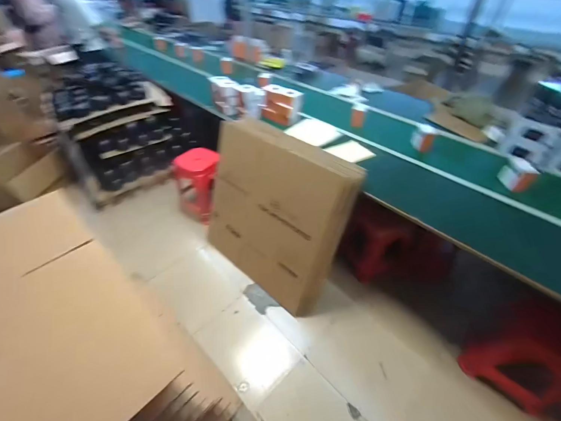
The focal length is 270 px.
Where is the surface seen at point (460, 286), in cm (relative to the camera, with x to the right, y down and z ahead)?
(101.3, 42.5, 151.4)

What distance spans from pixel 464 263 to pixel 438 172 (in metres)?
0.51

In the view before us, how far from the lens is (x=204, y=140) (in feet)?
7.65

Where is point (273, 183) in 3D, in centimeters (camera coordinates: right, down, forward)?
(-3.6, -13.9, 139.5)

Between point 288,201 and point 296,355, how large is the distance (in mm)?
792

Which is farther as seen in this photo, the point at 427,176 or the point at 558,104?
the point at 558,104

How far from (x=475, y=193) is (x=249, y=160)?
1.09m

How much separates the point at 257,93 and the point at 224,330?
135.0cm

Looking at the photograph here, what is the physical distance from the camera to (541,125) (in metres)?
1.41

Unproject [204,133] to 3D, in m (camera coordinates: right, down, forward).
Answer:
(-0.647, -0.663, 2.300)

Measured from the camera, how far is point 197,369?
1111mm

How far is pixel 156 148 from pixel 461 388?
2.46 metres

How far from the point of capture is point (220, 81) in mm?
1680

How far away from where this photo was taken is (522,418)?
1174 millimetres

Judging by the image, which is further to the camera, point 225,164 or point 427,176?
point 225,164

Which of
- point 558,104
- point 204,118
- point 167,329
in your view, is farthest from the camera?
point 204,118

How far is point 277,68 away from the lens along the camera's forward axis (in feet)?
7.43

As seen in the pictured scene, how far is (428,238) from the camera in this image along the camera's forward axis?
1.61 m

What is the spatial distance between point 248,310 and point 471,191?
4.208 feet

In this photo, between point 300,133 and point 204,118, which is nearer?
point 300,133

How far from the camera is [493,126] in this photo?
152.5cm

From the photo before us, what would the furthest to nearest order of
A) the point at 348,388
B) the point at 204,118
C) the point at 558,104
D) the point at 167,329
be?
the point at 204,118 → the point at 558,104 → the point at 348,388 → the point at 167,329

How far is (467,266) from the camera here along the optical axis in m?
1.40
